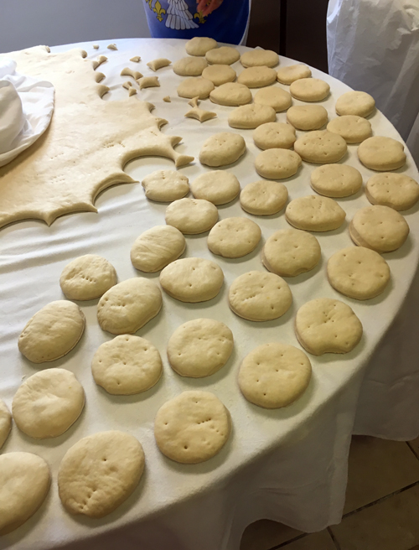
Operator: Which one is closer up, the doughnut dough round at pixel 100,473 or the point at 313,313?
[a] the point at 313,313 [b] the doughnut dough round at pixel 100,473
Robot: b
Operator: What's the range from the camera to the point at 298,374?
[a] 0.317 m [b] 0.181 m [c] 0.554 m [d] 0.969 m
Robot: c
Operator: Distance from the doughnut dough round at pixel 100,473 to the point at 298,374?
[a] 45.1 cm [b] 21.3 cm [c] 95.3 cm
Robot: b
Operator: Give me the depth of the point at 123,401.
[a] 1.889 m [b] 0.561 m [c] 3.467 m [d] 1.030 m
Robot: b
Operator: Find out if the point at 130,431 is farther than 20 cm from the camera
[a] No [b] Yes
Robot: b
